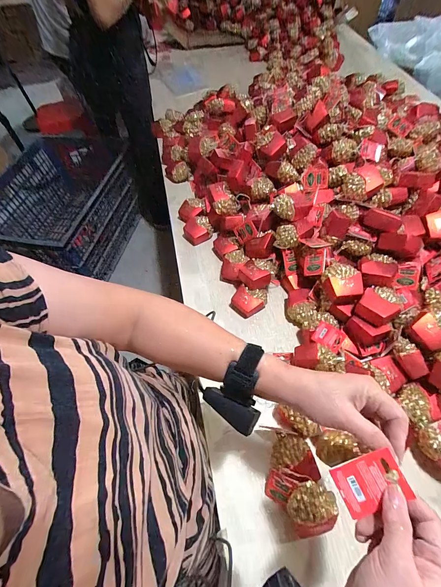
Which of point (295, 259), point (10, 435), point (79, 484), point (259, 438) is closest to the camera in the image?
point (10, 435)

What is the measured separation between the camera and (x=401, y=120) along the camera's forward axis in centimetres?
79.8

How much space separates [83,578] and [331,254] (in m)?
0.633

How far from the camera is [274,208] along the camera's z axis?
2.139ft

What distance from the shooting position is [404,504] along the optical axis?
246mm

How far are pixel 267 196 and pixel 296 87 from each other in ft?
1.869

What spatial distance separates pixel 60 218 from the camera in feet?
6.306

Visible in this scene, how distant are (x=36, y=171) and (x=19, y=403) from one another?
7.110ft

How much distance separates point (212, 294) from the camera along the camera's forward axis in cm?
73.1

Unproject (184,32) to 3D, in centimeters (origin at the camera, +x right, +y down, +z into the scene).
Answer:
(-20.0, -146.4, 157.5)

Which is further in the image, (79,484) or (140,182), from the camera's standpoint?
(140,182)

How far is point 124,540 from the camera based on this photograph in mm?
203

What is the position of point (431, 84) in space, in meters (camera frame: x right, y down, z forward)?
(1.131, -1.118, 1.506)

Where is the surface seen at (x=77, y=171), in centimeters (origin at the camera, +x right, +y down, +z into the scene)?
(-96.0, -81.8, 189.0)

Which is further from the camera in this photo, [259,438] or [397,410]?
[259,438]

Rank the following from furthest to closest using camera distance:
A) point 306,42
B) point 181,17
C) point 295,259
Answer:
1. point 181,17
2. point 306,42
3. point 295,259

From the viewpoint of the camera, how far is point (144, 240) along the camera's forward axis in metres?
1.812

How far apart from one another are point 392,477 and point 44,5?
7.950 feet

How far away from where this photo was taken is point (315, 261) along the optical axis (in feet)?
2.041

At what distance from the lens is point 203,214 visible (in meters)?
0.816

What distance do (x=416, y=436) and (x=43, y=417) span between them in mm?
608

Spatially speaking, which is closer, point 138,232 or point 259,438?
point 259,438
